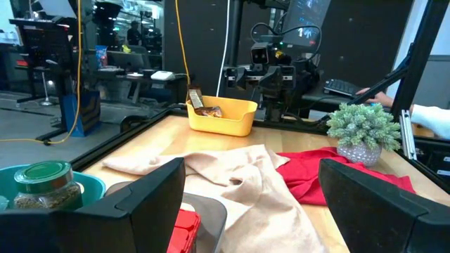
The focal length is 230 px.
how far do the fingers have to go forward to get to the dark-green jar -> 9 cm
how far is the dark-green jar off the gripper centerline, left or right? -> left by 18 cm
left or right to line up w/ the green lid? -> left
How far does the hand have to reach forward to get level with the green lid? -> 10 cm
